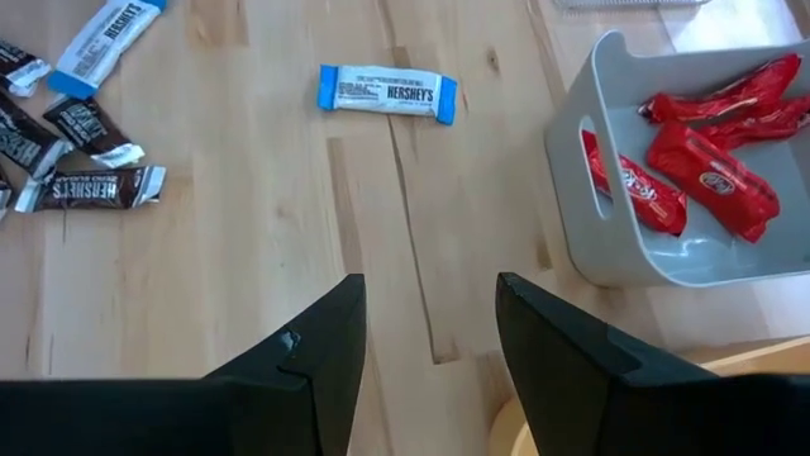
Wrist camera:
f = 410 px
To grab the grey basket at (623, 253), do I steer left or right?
Right

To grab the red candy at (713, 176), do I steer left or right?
Right

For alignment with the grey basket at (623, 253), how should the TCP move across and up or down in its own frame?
Right 98 mm; down 29 mm

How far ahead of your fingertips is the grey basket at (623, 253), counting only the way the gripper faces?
89 mm

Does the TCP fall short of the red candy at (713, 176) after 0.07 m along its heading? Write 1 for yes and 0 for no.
1

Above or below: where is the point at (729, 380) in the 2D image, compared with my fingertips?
Below

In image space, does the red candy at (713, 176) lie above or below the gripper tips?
Above

